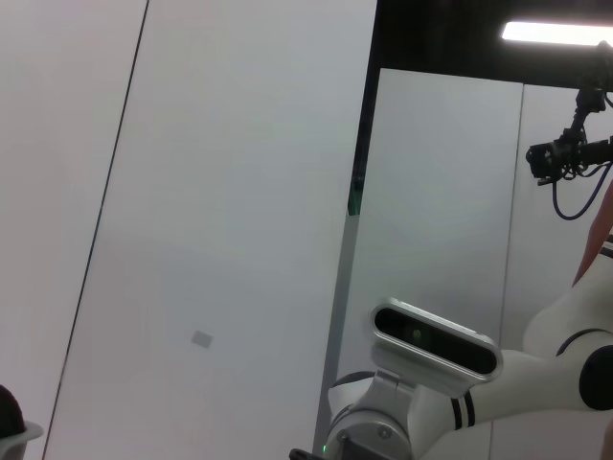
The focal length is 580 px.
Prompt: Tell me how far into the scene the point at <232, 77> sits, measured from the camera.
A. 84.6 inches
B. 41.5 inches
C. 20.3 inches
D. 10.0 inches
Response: B

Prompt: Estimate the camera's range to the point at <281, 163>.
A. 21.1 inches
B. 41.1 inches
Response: B

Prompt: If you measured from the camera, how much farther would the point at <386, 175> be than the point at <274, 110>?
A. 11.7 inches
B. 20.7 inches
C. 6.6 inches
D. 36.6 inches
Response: B

